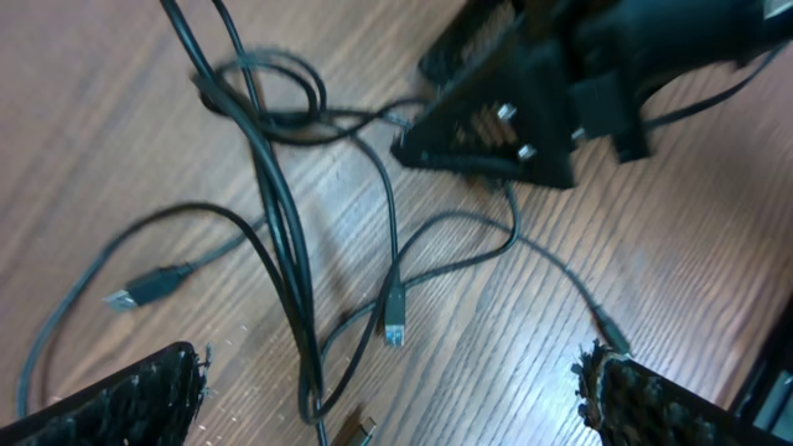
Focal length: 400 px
From the hand's current position, the small plug near (155, 285) is to the left.
The along-axis distance from the fingertips to the small plug near (155, 285) works out to 12.6 cm.
